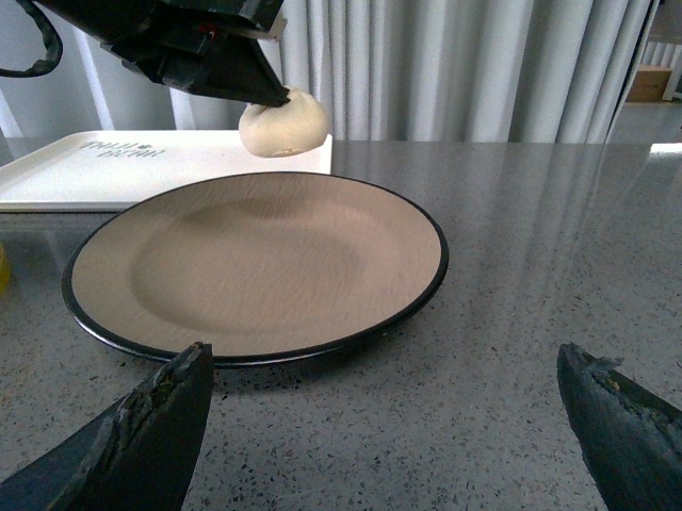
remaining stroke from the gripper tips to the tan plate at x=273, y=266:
0.18 metres
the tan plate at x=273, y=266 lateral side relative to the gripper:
Left
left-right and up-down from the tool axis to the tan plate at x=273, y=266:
0.06 metres left / 0.08 metres down
